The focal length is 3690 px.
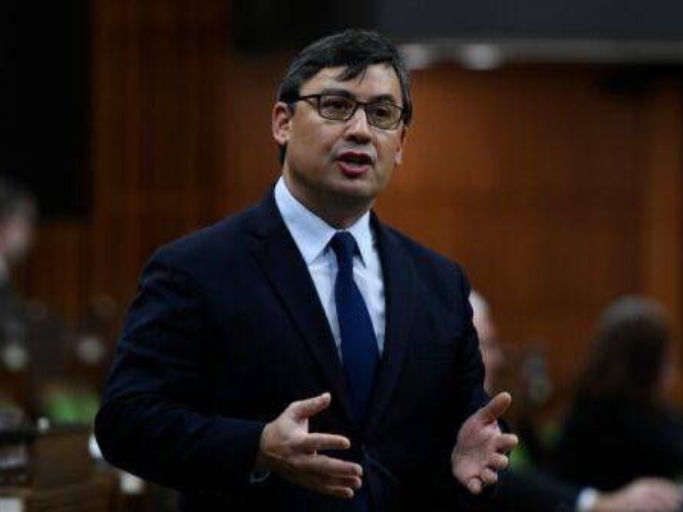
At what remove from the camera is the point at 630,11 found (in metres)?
19.5

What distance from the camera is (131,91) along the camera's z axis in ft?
81.1

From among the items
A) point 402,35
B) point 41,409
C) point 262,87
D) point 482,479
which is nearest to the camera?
point 482,479

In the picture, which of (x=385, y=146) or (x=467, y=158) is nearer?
(x=385, y=146)

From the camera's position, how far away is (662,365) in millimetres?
10563

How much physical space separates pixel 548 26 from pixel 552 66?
18.5 feet

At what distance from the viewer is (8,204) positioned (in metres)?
16.9

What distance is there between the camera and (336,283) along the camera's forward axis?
510 centimetres

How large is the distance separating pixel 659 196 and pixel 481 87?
4.83 feet

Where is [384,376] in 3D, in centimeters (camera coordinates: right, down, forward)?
(6, 16, 501)

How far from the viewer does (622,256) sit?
25515 millimetres

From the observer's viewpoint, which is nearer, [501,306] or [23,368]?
[23,368]

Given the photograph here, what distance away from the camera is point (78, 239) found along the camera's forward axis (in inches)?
989

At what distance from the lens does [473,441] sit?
505cm

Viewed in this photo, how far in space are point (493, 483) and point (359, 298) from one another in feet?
1.09

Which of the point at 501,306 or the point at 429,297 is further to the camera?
the point at 501,306

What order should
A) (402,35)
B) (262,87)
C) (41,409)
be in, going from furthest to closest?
(262,87), (402,35), (41,409)

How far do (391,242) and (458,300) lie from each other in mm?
144

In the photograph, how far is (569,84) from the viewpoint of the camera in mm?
25159

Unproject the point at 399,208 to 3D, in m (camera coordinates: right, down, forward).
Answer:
(0.39, -0.32, 25.20)

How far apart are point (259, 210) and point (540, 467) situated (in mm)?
7386

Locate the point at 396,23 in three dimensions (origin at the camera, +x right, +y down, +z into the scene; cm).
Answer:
(28, -120, 1909)

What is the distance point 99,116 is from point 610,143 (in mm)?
3510
